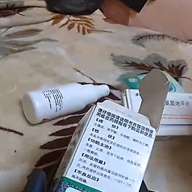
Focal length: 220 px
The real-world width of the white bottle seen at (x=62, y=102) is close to 2.9cm.
